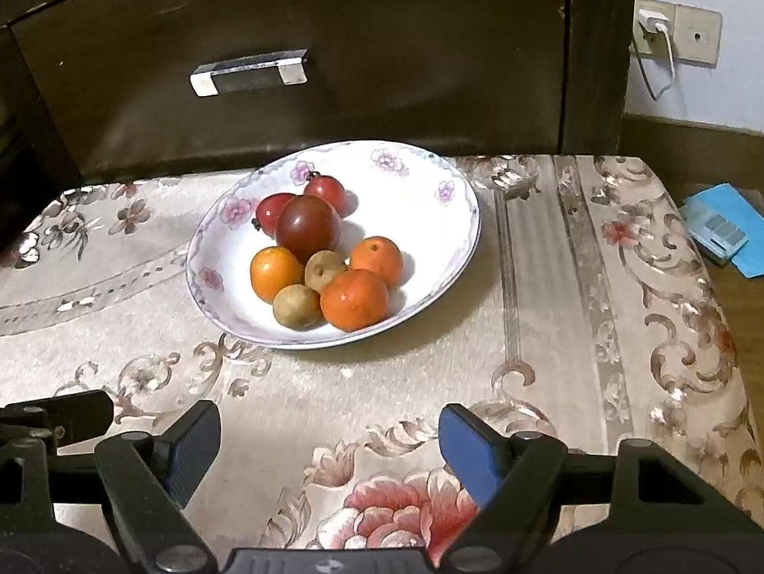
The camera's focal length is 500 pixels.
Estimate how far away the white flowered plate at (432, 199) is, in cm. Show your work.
True size: about 17.9 cm
Edges: (195, 302), (471, 187)
Size in the image = sqrt((471 - 195)^2 + (302 - 187)^2) = 299 px
Depth = focal length * true size / size in the image = 500 * 17.9 / 299 = 29.9 cm
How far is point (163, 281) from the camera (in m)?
0.35
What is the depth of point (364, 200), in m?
0.34
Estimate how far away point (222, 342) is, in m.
0.30
